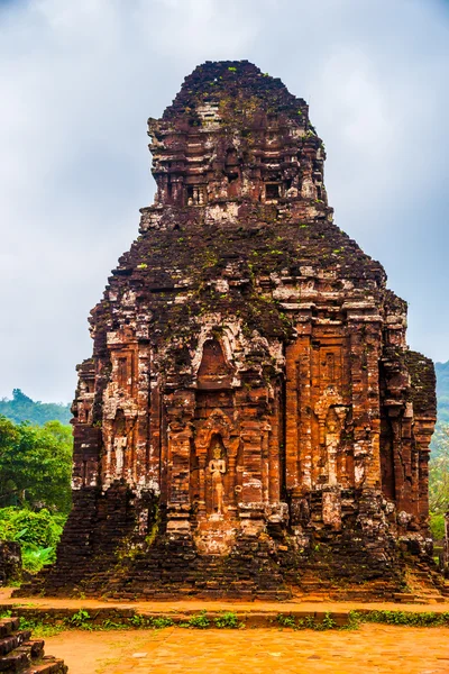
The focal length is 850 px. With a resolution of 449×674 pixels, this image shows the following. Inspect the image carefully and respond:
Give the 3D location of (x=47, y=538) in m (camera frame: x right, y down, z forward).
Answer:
(-7.25, 8.27, 35.00)

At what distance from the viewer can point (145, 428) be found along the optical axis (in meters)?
20.1

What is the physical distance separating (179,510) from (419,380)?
9091 millimetres

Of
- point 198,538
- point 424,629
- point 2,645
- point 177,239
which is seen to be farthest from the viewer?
point 177,239

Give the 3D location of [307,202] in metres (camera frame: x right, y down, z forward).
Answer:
(2.22, -3.60, 22.92)

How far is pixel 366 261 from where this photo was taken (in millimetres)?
21156

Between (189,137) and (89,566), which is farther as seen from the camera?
(189,137)

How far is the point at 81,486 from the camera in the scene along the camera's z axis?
20484 mm

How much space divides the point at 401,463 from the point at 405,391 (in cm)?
182

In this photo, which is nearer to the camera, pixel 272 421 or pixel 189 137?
pixel 272 421

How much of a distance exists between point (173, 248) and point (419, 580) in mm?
10044

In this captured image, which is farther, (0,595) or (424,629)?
(0,595)

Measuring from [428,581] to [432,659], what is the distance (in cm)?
763

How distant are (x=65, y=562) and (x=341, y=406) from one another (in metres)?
7.31

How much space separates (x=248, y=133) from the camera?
24250mm

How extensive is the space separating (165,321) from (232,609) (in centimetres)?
752

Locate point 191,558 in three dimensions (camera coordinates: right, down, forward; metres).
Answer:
(-0.68, 4.58, 17.62)

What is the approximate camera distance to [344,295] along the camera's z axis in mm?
20828

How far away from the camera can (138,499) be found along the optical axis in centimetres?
1969

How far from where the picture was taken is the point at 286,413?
66.0 ft

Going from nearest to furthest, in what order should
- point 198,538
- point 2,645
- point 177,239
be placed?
1. point 2,645
2. point 198,538
3. point 177,239

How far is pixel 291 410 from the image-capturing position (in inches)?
791

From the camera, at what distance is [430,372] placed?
79.3 ft
